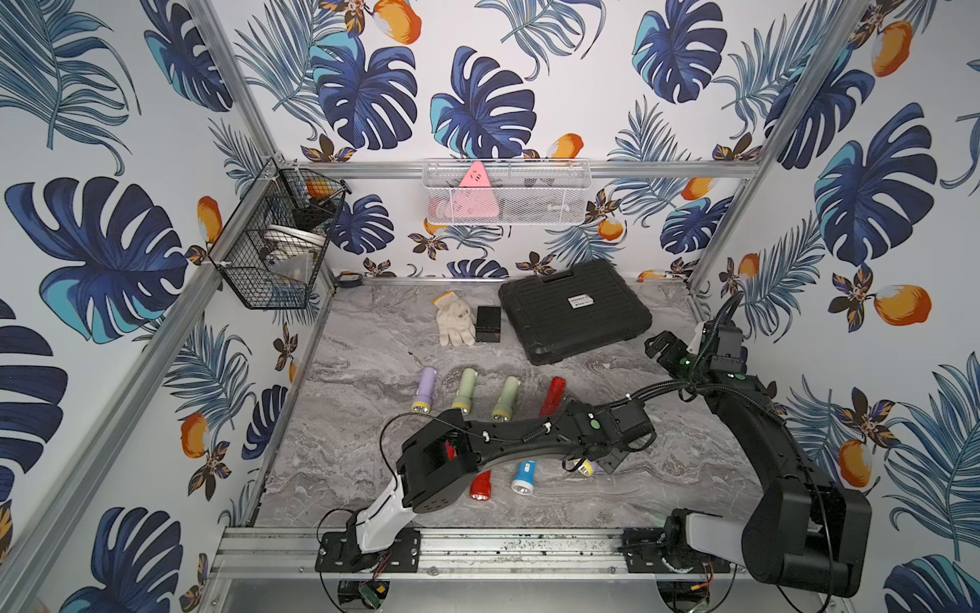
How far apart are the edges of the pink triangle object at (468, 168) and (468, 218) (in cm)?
11.7
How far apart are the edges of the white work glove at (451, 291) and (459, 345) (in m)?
0.192
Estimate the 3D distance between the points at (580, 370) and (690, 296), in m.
0.504
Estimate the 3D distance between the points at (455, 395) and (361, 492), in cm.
29.9
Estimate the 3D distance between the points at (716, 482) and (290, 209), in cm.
121.8
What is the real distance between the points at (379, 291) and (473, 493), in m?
0.693
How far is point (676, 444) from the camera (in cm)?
90.3
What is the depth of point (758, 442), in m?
0.510
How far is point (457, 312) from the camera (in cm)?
114.0
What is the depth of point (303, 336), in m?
1.133
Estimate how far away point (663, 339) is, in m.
0.794
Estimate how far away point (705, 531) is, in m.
0.610
